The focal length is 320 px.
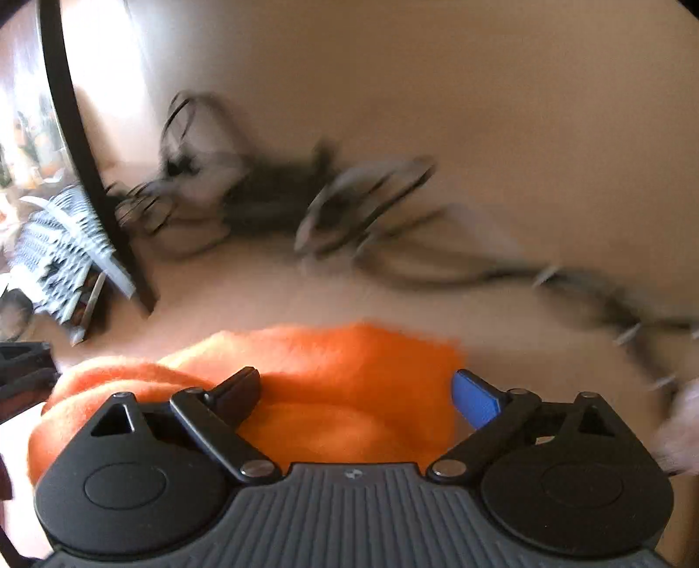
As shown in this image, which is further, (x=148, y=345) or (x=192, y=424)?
(x=148, y=345)

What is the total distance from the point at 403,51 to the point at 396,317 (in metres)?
0.19

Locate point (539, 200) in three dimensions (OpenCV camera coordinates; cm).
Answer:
(13.3, -6.6, 19.9)

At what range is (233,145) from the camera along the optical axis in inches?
12.47

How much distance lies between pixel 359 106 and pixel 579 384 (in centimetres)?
25.7

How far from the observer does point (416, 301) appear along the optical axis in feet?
0.78

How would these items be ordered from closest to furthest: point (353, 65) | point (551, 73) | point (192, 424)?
point (192, 424)
point (551, 73)
point (353, 65)

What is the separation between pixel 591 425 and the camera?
6.6 centimetres

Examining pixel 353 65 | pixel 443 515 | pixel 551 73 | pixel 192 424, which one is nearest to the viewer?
pixel 443 515

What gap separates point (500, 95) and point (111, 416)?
24.5cm

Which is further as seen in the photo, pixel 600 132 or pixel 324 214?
pixel 324 214

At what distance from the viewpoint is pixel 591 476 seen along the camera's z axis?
0.04 m

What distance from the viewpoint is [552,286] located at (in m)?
0.22

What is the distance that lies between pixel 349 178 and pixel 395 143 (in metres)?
0.05

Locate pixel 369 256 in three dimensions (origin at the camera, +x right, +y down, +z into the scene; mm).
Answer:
(13, -31, 273)

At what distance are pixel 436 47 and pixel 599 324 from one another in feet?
0.76

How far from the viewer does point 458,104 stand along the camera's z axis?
184 mm

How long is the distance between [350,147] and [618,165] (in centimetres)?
20.6

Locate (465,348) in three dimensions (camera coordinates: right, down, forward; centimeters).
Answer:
(7.5, 3.7, 20.9)

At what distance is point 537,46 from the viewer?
0.13 m

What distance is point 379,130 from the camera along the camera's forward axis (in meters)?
0.23

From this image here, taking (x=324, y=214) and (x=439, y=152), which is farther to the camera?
(x=324, y=214)

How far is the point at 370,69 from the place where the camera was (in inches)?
7.67
